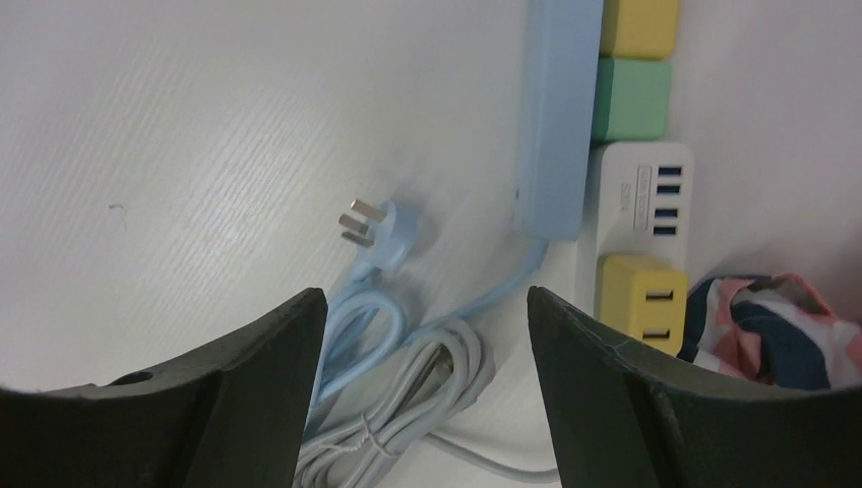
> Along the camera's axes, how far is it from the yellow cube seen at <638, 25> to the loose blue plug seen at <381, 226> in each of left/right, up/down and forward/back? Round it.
Left by 5 in; down by 4 in; forward by 1 in
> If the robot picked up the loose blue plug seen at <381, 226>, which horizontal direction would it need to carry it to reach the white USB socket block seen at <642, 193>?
Right
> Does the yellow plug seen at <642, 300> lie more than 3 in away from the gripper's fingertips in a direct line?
Yes
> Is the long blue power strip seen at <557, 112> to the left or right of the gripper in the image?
Right
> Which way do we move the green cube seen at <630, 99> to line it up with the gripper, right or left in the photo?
Left
